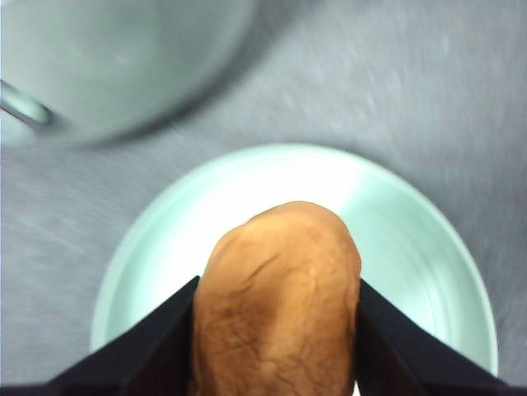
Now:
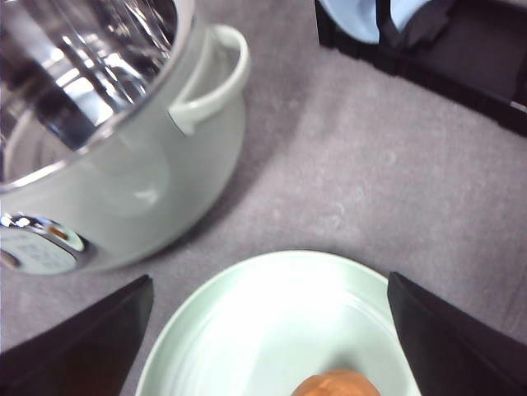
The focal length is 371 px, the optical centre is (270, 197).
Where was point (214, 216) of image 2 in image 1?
[209, 93]
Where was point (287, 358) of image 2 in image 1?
hidden
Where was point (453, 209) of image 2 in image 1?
[508, 115]
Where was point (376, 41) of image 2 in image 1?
out of view
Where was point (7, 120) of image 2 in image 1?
out of view
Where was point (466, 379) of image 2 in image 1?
on the gripper
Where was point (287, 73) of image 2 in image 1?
out of view
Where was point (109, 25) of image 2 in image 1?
out of view
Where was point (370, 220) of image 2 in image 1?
[402, 118]
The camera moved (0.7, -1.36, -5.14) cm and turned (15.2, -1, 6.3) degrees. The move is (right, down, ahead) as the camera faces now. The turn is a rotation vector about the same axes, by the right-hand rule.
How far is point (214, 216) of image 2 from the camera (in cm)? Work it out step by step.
In image 1: (209, 93)
Lens distortion: small
Without the rotation = (209, 93) rotated by (-15.2, 1, -6.3) degrees = (212, 201)
Parallax in y = 201 − 216 = -15 px
Pixels from centre = 201 − 197 = 4 px
Depth = (focal length × move down − pixels from centre × move ahead) / parallax = (371 × (-1.36) − 4 × (-5.14)) / (-15) = (-504.56 − (-20.56)) / (-15) = -484 / (-15) = 32.3 cm
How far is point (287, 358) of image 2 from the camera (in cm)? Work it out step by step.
In image 1: hidden, so can't triangulate
Depth ≈ 25.3 cm
